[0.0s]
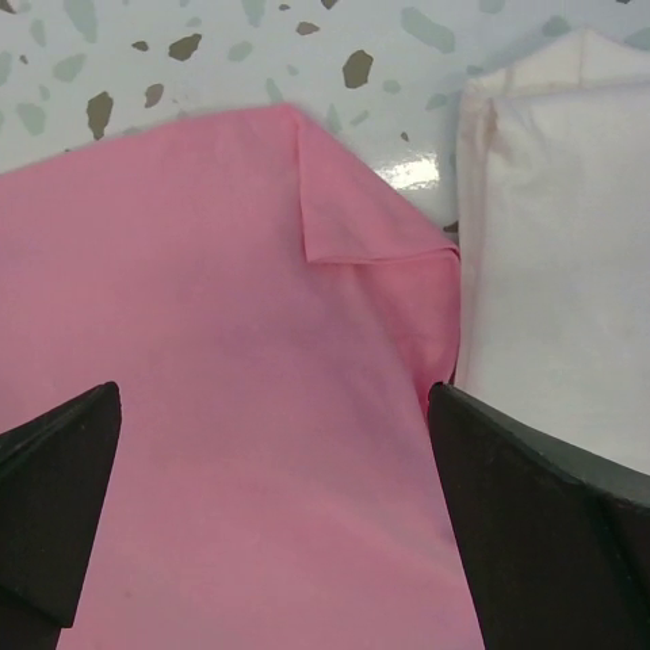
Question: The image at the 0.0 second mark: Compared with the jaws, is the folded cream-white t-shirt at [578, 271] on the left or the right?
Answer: Right.

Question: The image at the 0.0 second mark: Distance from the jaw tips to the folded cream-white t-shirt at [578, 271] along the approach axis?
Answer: 90 millimetres.

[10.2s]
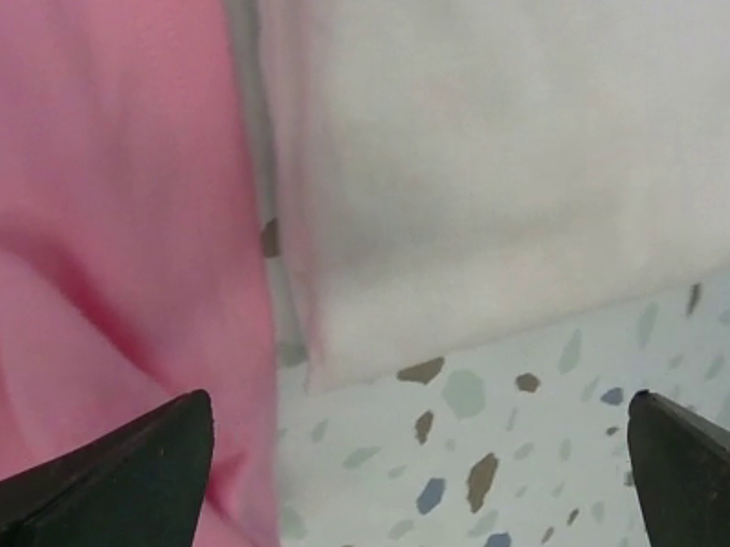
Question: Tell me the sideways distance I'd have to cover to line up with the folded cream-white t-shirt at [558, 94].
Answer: Right 40 millimetres.

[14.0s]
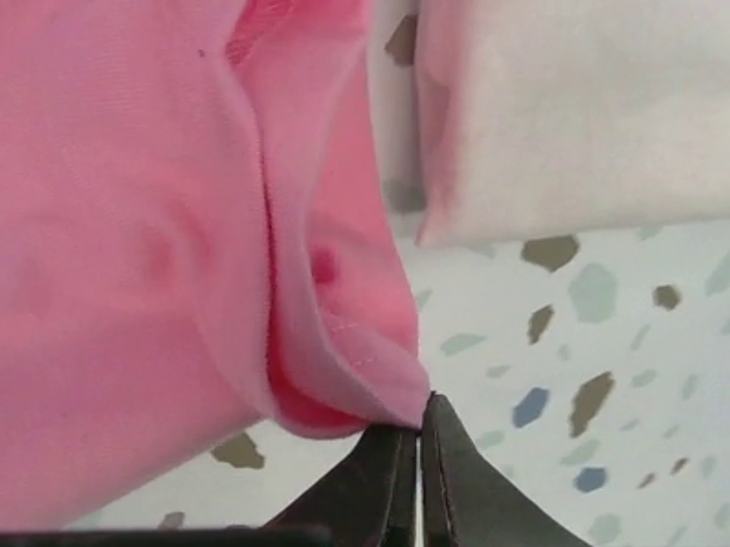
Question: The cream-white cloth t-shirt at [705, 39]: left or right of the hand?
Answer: Right.

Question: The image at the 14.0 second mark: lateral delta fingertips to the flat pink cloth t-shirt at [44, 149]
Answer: Left 76 millimetres.

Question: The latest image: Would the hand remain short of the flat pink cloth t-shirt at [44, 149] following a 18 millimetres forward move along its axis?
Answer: Yep.

